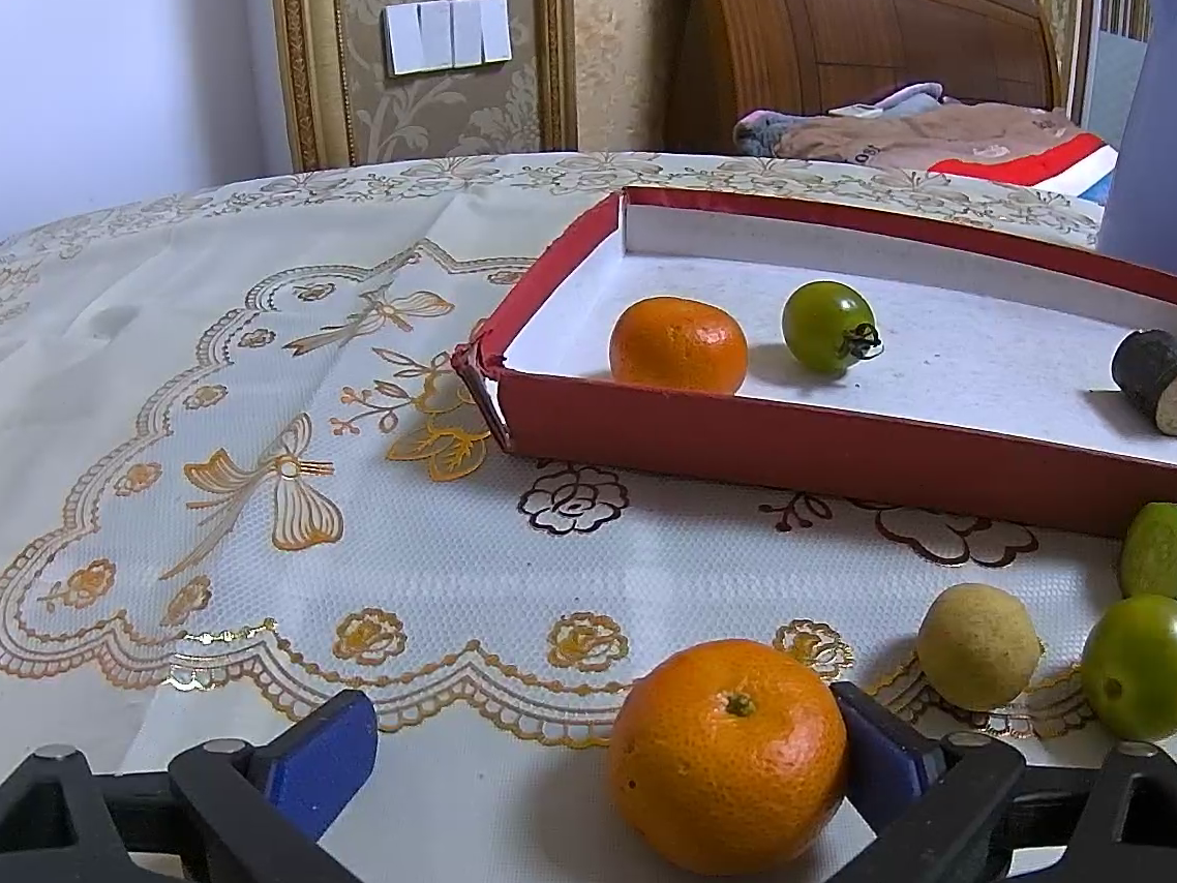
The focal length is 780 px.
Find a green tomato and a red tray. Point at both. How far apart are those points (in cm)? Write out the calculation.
Green tomato: pixel (828, 327), depth ≈ 26.0 cm
Red tray: pixel (865, 474), depth ≈ 20.9 cm
Gap in the image plane ≈ 5.5 cm
Depth gap = 26.0 - 20.9 = 5.1 cm
Distance = √(gap in the image plane² + depth gap²) = √(5.5² + 5.1²) = 7.5 cm
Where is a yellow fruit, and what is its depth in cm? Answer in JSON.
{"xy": [981, 647], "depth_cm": 15.0}
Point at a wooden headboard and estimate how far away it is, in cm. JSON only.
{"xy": [853, 34], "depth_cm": 121.4}
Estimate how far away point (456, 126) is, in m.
0.88
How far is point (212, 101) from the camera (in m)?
0.73
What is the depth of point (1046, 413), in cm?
25.7
